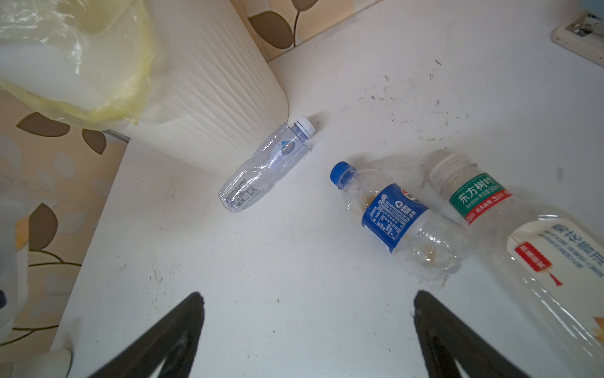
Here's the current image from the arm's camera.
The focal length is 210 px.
Query: Which would the camera see as farther away: the Pocari Sweat bottle seen at (284, 148) or the white cap seen at (456, 162)?
Result: That's the Pocari Sweat bottle.
Query: Edge to edge, how wide is the Pocari Sweat bottle seen at (284, 148) (mm)? Roughly is fine.
Result: Something like 55 millimeters.
Query: I'd like the real length of the Pocari Sweat bottle seen at (284, 148), please. (in mm) Roughly is fine.
Result: Looks like 181 millimeters.
Query: Report the depth value at the blue-capped bottle seen at (424, 239). (in mm) Roughly is fine.
Result: It's 185 millimeters away.
